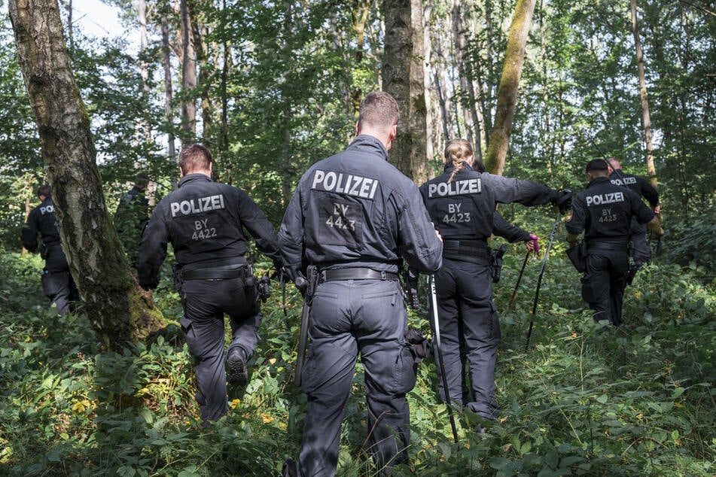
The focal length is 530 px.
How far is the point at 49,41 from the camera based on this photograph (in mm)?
4594

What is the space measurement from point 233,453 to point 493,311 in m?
2.42

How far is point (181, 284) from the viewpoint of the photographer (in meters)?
4.38

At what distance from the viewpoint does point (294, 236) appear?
334 cm

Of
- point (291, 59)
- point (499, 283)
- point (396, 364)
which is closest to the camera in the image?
point (396, 364)

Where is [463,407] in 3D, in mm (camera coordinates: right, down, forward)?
(754, 1209, 3789)

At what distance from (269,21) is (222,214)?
6.71m

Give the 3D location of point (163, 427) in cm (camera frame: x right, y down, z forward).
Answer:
(-140, 136, 381)

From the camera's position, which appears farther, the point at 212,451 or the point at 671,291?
the point at 671,291

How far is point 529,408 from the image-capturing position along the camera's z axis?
380cm

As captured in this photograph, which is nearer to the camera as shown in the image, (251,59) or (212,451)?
(212,451)

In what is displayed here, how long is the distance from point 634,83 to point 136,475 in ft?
90.5

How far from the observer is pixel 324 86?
34.6 ft

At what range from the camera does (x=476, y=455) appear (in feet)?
9.80

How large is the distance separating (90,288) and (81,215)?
68 cm

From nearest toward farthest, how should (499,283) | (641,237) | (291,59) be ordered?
(641,237) < (499,283) < (291,59)

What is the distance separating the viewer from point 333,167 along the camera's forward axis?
10.7ft

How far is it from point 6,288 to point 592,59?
22957 mm

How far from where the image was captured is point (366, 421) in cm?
404

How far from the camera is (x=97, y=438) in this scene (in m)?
3.86

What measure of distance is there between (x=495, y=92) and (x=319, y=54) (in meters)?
10.3

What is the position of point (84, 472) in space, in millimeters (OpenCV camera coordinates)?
(-1676, 1433, 3248)

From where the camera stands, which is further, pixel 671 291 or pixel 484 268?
pixel 671 291
